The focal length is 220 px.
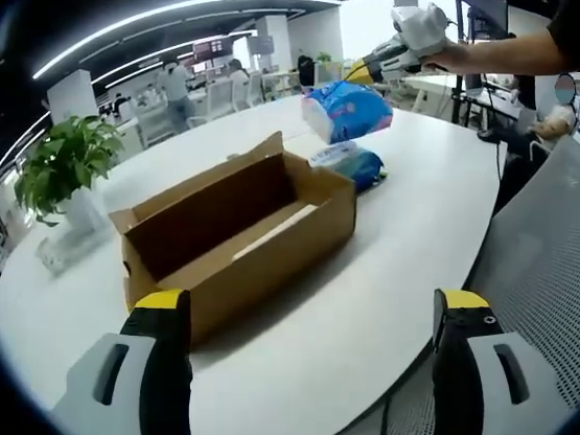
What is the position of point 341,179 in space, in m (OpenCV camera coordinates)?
(0.066, -0.049, 0.281)

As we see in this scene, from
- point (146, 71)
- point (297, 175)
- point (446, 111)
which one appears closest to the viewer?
point (297, 175)

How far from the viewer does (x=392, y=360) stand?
6.80 inches

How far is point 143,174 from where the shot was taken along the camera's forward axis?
2.119 ft

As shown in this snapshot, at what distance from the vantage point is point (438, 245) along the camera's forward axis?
26.5cm

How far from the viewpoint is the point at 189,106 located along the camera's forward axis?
234.9 centimetres

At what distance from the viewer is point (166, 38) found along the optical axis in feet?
12.001

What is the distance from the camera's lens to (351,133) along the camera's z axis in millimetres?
323

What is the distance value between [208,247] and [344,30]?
6.266m

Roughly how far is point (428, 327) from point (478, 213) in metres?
0.239

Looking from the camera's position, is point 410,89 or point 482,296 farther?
point 410,89

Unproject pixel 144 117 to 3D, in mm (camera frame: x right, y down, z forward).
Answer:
(-2087, -1329, 2403)

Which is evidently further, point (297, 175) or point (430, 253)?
point (297, 175)

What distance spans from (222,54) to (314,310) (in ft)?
12.297

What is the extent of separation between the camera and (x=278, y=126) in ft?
2.458

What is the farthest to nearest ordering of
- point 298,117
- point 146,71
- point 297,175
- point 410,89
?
point 146,71
point 410,89
point 298,117
point 297,175

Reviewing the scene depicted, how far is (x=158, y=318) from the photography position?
3.15 inches

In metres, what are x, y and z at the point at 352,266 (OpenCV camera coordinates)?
(0.079, 0.063, 0.273)

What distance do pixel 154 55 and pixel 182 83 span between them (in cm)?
369.0

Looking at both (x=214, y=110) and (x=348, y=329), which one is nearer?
(x=348, y=329)

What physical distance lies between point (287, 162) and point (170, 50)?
20.889ft

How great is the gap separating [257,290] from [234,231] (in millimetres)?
142

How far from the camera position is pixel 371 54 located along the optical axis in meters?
0.281
